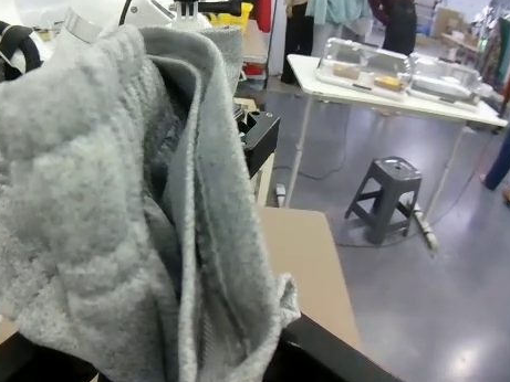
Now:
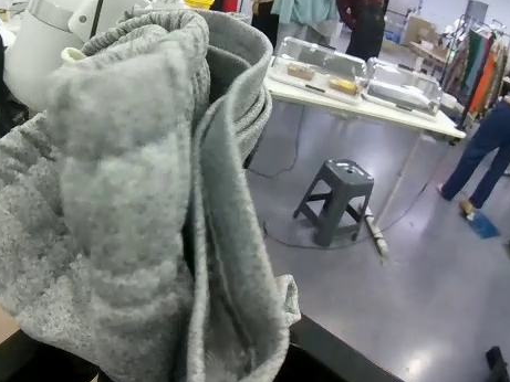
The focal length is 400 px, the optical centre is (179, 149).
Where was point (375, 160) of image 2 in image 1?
[420, 155]
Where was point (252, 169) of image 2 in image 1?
[301, 172]
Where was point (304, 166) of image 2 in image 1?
[352, 165]
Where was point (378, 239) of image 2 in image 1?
[428, 233]
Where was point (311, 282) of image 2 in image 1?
[363, 279]
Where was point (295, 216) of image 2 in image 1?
[347, 216]
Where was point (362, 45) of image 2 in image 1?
[397, 41]
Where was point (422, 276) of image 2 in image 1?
[472, 267]
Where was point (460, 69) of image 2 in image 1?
[493, 56]
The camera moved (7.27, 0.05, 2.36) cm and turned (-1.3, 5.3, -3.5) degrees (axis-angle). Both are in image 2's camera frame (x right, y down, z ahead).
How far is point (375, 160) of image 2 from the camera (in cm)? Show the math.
Same point in image 1: (420, 155)
Lens distortion: too large to triangulate
Estimated depth ~ 324.4 cm
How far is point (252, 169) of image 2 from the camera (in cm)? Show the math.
Same point in image 1: (301, 172)
Lens distortion: small
Corrected for the turn = (301, 172) rotated by (1.3, -5.3, 3.5) degrees = (260, 169)
Shift in x = 260 - 252 = 8 px, too small to triangulate
Estimated depth ~ 279.1 cm
